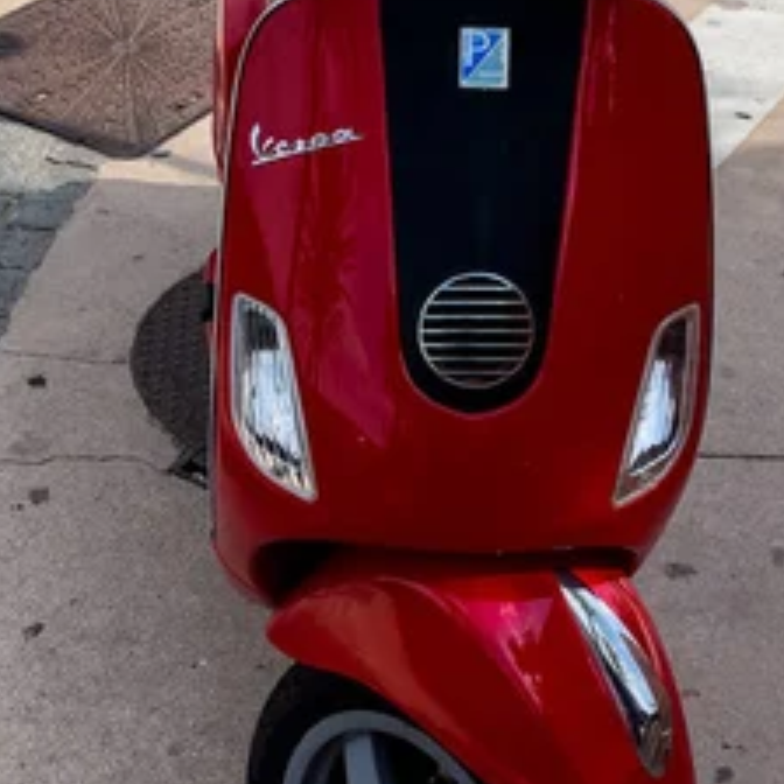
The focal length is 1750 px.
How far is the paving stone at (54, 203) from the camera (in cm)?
414.1
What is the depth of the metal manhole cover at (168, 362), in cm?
350.2
